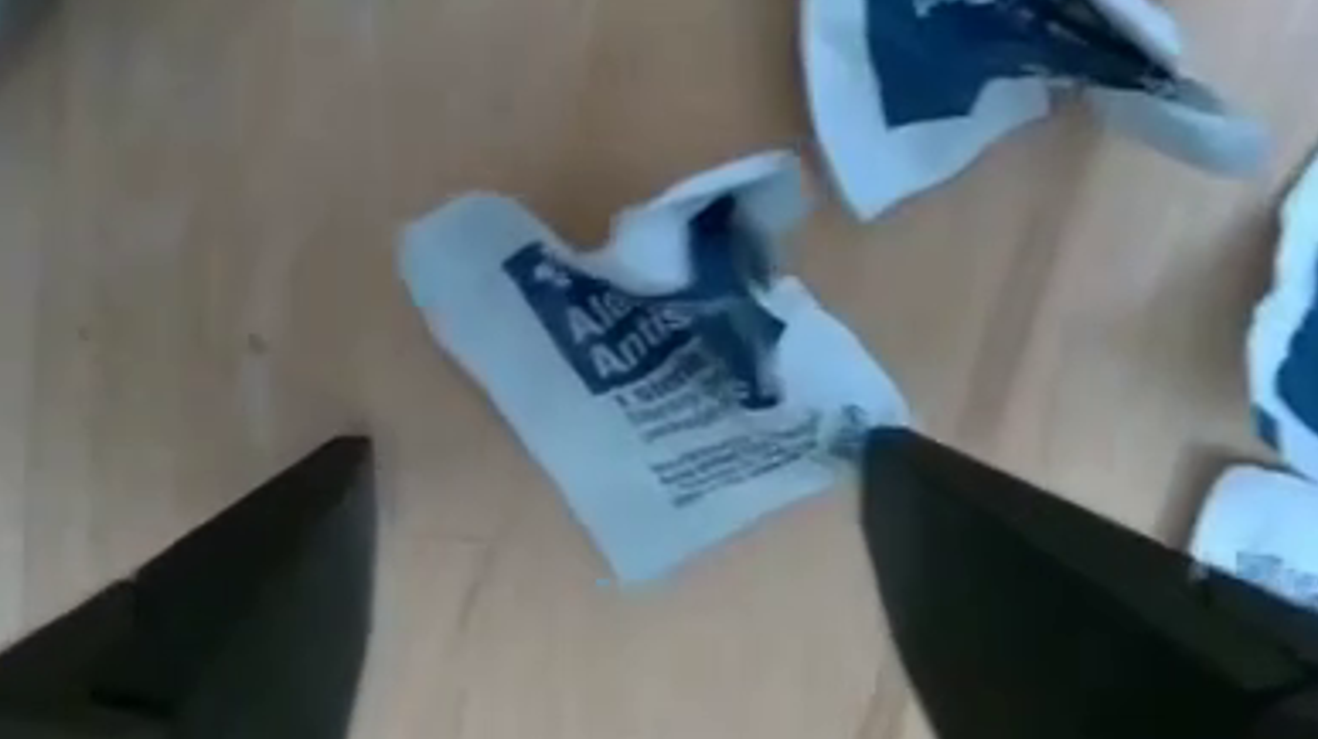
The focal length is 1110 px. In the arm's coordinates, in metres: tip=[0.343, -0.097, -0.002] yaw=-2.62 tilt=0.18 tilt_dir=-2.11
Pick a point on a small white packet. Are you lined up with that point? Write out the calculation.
Small white packet: at (686, 386)
Spot straight below the gripper: (611, 468)
Gap right in the picture ~ 0.006 m
Gap up in the picture ~ 0.009 m
Picture right, in the arm's axes = (cos(yaw), sin(yaw)) = (cos(-2.62), sin(-2.62)) = (-0.867, -0.498)
Picture up, in the arm's axes = (-sin(yaw), cos(yaw)) = (0.498, -0.867)
Move = gap right * picture right + gap up * picture up = 0.006 * (-0.867, -0.498) + 0.009 * (0.498, -0.867) = (-0.001, -0.011) m
New position = tip + move = (0.343, -0.097) + (-0.001, -0.011) = (0.342, -0.108) m
Distance to move = sqrt((-0.001)**2 + (-0.011)**2) = 0.011 m
Lined up (within 0.02 m)? 0.011 < 0.02, so yes
